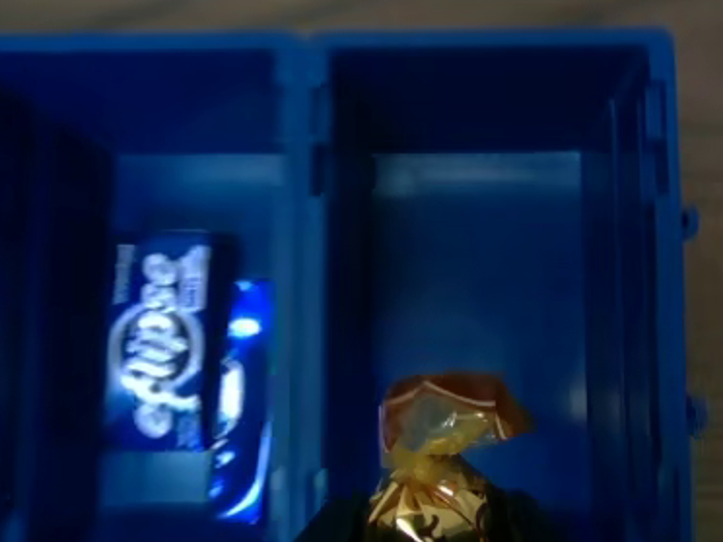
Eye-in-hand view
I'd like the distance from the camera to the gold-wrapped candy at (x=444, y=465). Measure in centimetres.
8.5 centimetres
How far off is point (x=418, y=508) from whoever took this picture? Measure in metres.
0.081 metres
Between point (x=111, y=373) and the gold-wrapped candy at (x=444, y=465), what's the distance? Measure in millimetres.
171 millimetres
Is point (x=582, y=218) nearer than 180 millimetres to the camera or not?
Nope
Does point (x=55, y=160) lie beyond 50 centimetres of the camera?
Nope
